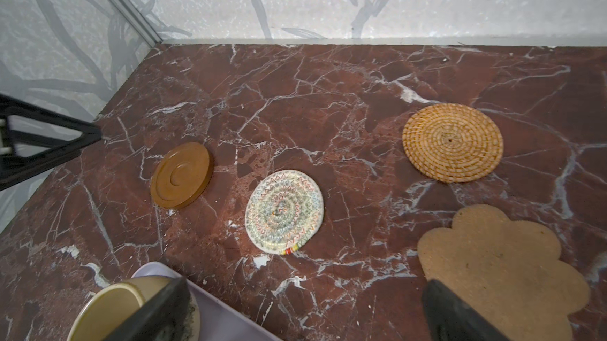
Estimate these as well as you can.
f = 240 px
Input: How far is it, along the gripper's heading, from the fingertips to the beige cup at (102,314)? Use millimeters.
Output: 82 mm
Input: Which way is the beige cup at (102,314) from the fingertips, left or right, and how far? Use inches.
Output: left 7.6 in
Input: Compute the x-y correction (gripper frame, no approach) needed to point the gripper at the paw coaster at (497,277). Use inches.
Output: right 7.2 in; down 4.1 in
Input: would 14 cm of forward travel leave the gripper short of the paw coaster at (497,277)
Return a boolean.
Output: false
